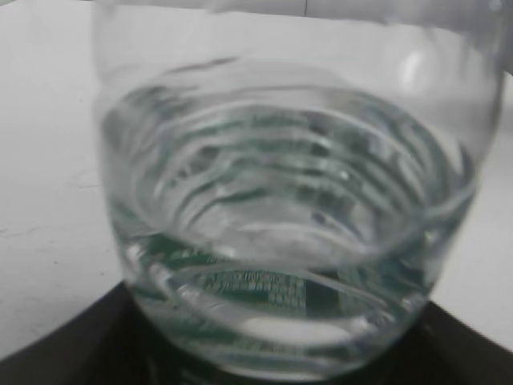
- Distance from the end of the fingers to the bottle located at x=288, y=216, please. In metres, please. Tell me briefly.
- My estimate: 0.076 meters.
